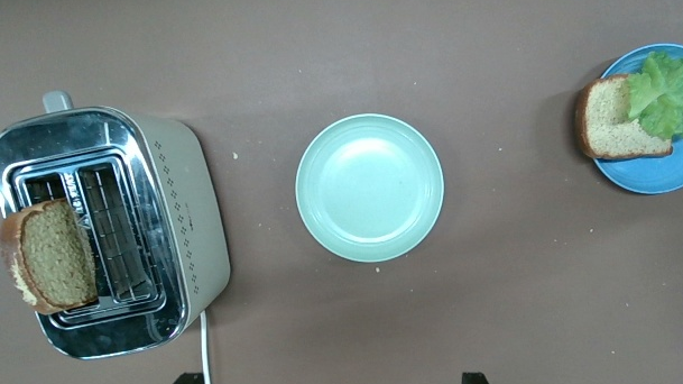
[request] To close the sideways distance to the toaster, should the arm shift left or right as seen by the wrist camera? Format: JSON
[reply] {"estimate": "left"}
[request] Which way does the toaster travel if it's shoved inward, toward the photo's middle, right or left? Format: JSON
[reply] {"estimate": "right"}
